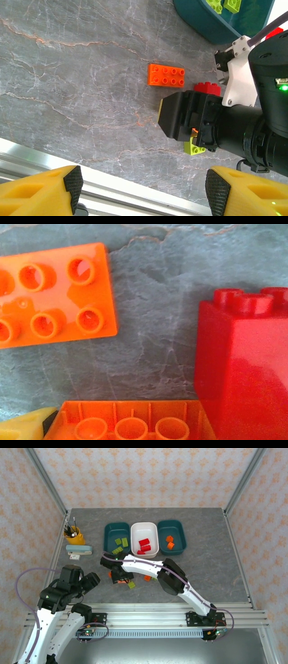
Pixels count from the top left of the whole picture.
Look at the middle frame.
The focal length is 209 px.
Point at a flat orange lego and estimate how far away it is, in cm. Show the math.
Pixel: (34, 294)
Opposite edges: (28, 253), (39, 344)
Span in pixels = sqrt((39 - 28)**2 + (344 - 253)**2) = 92 px
Physical span ~ 3.1 cm
Depth = focal length * physical span / span in pixels = 209 * 3.1 / 92 = 7.0 cm
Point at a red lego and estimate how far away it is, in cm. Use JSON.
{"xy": [250, 369], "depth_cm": 5.5}
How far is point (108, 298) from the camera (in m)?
0.071
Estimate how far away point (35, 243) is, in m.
0.075
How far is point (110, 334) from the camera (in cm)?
7.5
